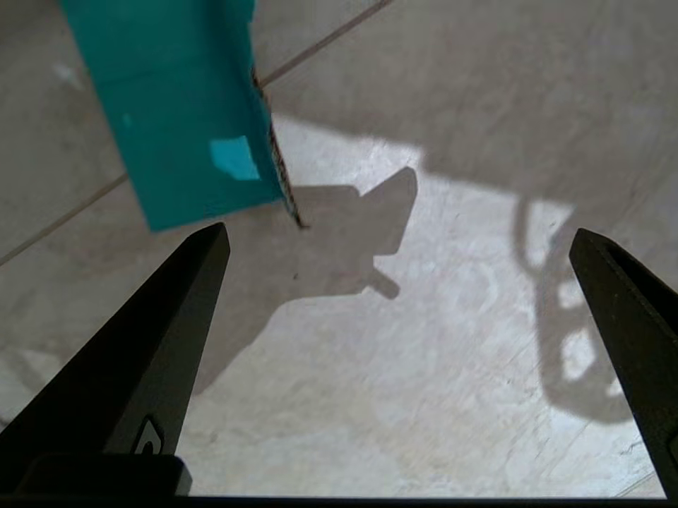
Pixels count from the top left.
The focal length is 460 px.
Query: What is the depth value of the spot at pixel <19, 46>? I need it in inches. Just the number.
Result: 7.8
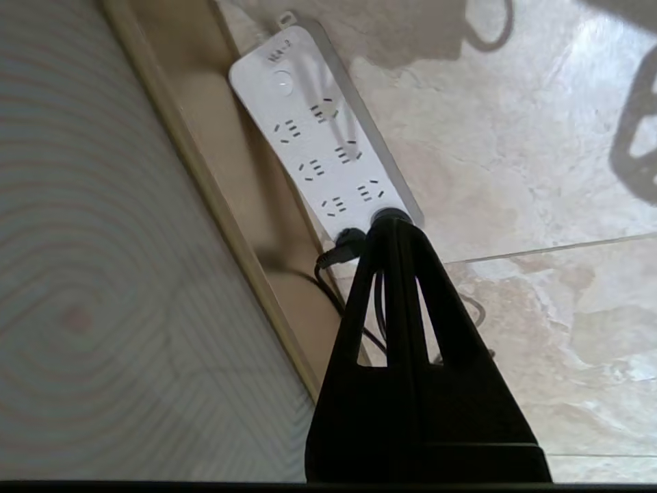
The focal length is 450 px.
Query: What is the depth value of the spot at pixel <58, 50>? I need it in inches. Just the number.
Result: 11.5
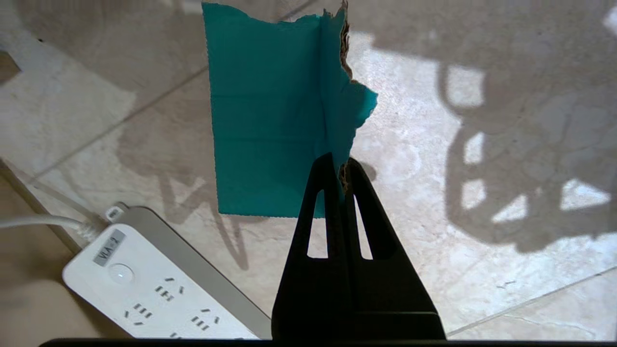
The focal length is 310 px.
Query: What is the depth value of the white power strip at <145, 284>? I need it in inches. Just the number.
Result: 10.9
